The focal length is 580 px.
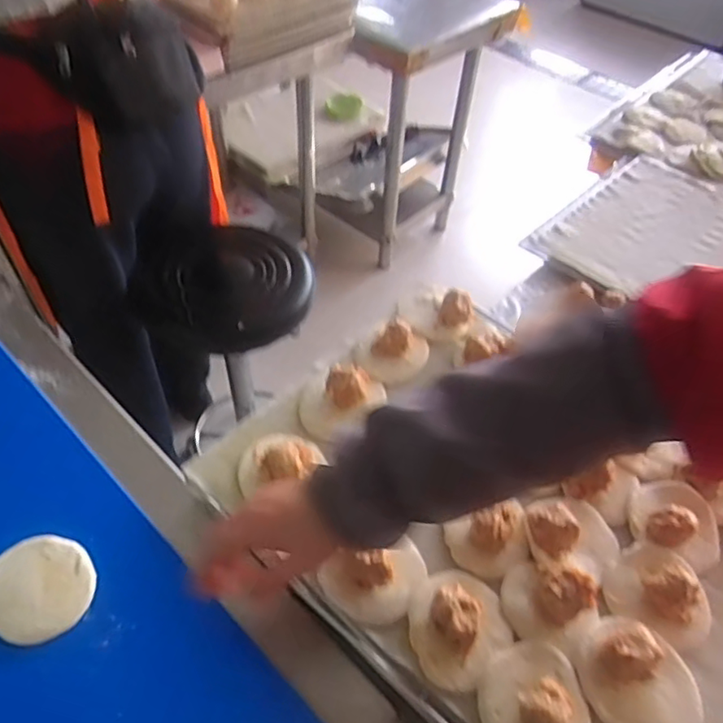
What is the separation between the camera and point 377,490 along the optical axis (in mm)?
372

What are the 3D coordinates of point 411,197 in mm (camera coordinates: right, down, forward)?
(181, -591, 2133)

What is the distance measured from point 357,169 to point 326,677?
2.04 metres

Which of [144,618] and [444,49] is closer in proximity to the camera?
[144,618]

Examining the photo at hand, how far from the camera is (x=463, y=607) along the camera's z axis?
462 mm

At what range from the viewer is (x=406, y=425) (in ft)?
1.26

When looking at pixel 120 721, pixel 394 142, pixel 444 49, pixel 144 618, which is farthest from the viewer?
pixel 394 142

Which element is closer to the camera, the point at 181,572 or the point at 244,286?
the point at 181,572

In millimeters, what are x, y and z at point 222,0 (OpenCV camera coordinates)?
(-286, -746, 1256)

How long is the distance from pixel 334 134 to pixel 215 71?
1013 mm

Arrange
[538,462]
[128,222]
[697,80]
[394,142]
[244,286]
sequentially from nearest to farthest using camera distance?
1. [538,462]
2. [128,222]
3. [244,286]
4. [697,80]
5. [394,142]

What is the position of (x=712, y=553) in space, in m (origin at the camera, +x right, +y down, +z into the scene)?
(0.333, 0.183, 0.535)

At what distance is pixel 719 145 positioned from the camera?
3.581ft

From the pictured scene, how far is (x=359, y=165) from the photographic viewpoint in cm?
226.4

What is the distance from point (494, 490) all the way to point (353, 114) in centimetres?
225.8

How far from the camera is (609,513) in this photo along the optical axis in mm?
548

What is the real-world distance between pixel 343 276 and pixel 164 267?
1.18 m

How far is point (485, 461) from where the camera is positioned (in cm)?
37.3

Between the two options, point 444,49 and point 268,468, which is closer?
point 268,468

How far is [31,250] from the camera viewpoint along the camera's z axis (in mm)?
976

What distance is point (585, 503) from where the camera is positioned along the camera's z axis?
55.3 cm

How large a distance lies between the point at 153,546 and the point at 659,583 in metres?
0.45

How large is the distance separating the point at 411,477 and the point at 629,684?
0.885 feet
